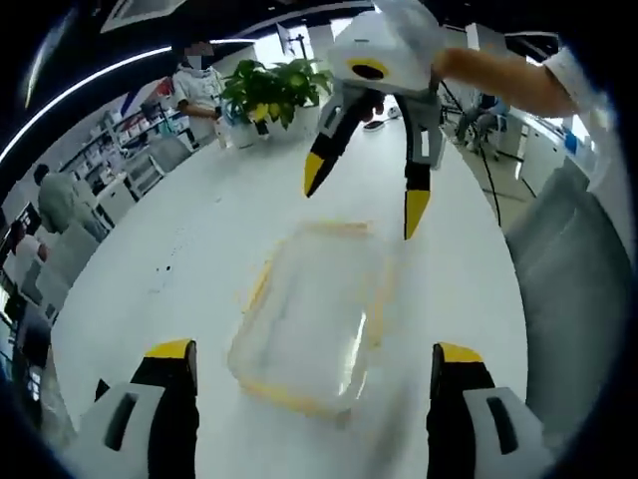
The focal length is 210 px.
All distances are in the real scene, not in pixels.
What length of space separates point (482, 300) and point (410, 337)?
0.385 feet

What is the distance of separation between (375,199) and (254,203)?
0.26m

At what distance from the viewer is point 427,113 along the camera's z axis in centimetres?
12.6

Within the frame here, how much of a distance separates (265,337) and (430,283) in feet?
0.70

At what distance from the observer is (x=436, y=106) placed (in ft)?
0.39

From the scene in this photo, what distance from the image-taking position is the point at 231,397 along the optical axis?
0.576ft

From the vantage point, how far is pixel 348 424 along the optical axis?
145mm

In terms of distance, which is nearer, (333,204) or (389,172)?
(333,204)

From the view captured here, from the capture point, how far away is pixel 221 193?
53.1cm

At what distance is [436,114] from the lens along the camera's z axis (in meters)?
0.12

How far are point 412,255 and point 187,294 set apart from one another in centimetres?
35.0

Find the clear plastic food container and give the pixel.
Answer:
(309, 324)

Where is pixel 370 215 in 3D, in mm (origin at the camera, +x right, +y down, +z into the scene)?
(94, -55, 355)

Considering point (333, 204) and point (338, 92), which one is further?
point (333, 204)

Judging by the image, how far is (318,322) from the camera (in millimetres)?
232

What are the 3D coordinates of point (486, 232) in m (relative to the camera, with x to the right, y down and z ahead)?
(0.300, -0.026, 0.281)

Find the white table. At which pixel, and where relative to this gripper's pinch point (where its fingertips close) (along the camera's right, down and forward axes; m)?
(179, 269), offset (-0.254, -0.007, 0.213)

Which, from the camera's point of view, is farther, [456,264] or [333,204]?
[333,204]

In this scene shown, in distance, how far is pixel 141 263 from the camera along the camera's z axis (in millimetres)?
378
